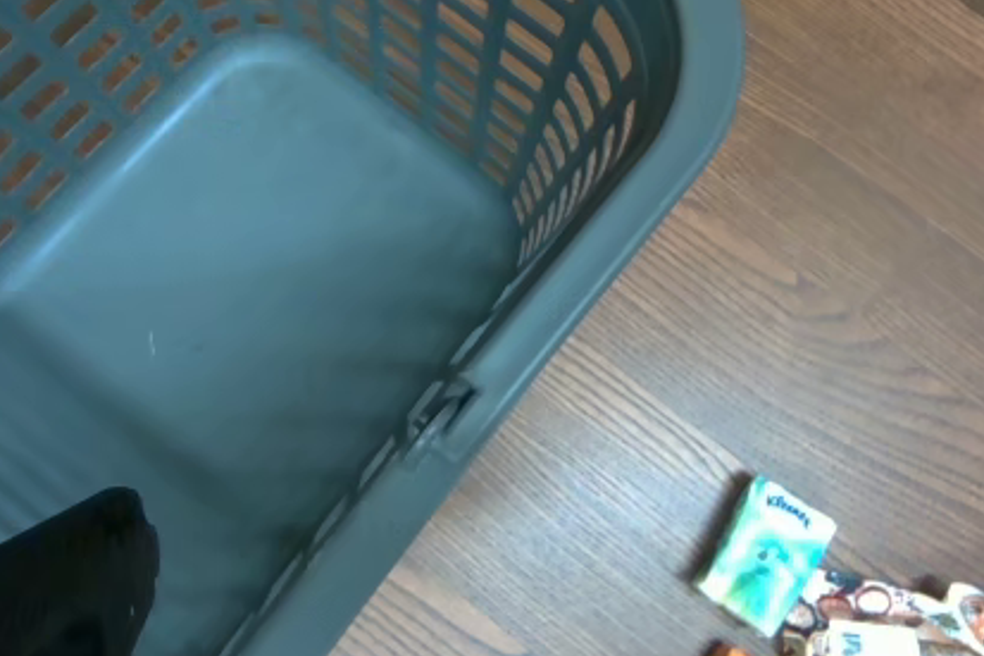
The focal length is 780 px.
1. Looking at the soft white-and-green Kleenex tissue pack, how wide is it? A rough figure will do.
Approx. 5 cm
2. How long would the soft white-and-green Kleenex tissue pack be if I held it up to a ruler? A rough figure will do.
Approx. 8 cm
